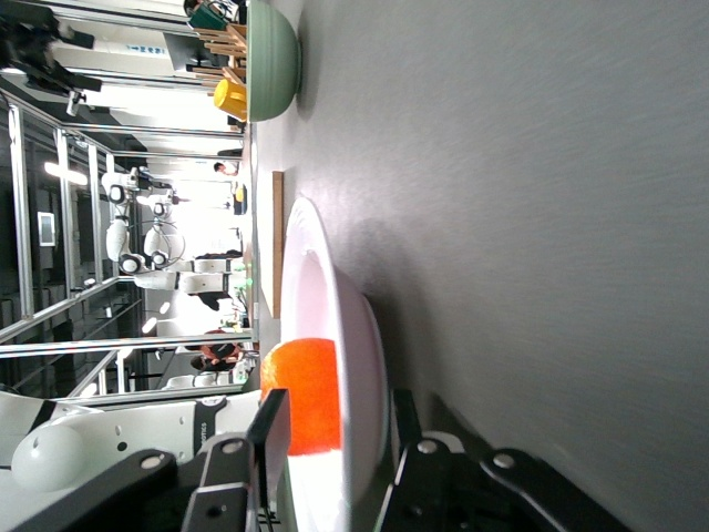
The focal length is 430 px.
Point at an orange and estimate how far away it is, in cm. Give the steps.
Position in the image: (305, 392)
Edges: (296, 340), (304, 455)
Size in the image = sqrt((304 - 296)^2 + (455 - 340)^2) = 115 px
Actual size: about 5.5 cm
Distance = focal length * actual size / size in the image = 430 * 5.5 / 115 = 20.6 cm
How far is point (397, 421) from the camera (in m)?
0.136
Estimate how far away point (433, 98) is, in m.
0.162
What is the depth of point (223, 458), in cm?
11.2
